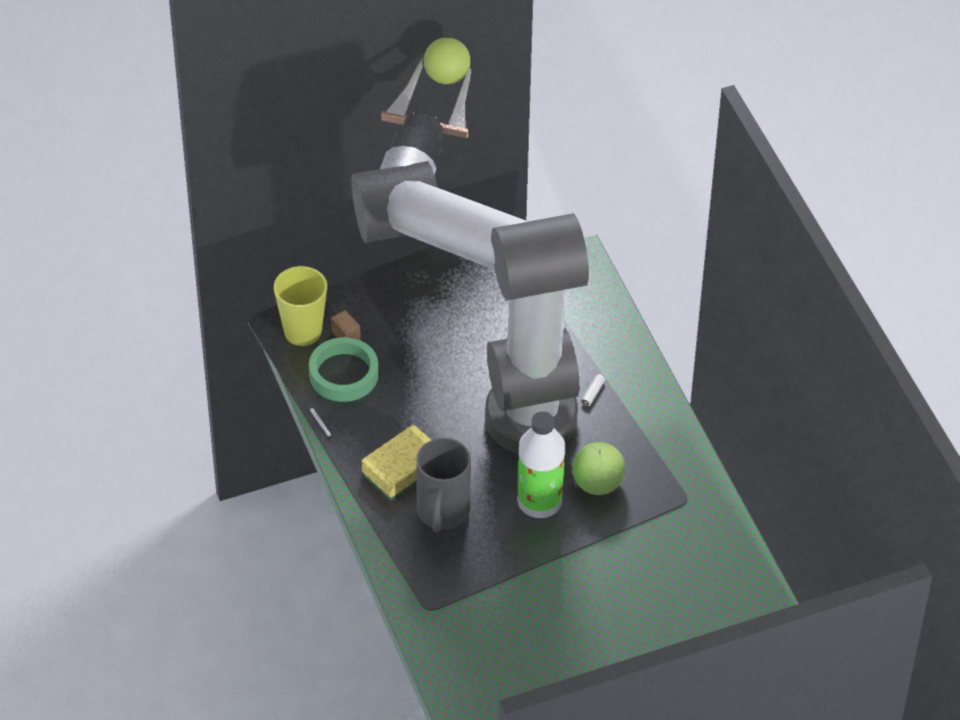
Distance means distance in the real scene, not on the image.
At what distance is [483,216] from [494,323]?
357mm

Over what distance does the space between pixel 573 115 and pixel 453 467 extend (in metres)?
1.68

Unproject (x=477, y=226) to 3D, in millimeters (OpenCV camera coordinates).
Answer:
(-3, -176, 4086)

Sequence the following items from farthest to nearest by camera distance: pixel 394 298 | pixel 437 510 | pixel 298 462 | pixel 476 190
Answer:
pixel 298 462 → pixel 476 190 → pixel 394 298 → pixel 437 510

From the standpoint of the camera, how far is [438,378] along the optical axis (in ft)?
14.30

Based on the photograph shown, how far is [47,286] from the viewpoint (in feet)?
17.96

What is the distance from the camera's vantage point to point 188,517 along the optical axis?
515.9 cm

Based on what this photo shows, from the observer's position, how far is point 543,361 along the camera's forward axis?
13.621 ft

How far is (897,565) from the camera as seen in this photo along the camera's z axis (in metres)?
4.27

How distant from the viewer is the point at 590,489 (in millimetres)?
4201

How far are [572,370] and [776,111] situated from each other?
1697 millimetres

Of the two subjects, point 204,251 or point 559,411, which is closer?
point 559,411

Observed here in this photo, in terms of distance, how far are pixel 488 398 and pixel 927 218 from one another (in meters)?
1.56

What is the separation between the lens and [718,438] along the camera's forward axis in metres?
4.88

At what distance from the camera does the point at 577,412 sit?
4285 mm

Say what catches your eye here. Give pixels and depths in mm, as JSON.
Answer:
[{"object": "battery", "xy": [592, 390], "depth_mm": 4330}]

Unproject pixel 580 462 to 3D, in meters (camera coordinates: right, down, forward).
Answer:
(0.136, 0.139, 4.198)

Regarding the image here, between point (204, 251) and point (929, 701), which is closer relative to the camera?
point (929, 701)
